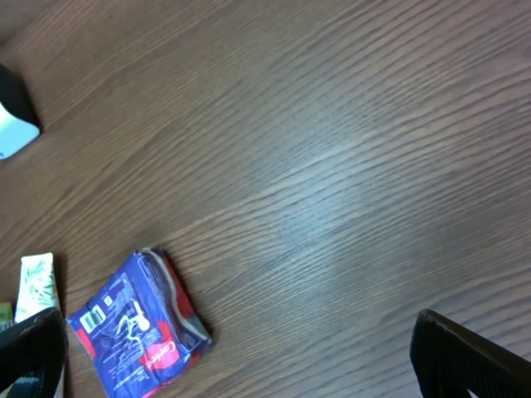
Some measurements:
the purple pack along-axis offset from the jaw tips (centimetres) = 19.8
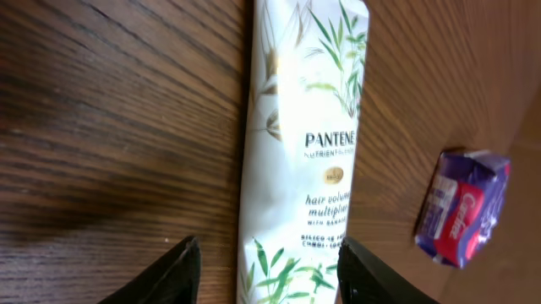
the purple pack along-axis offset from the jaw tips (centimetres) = 19.5
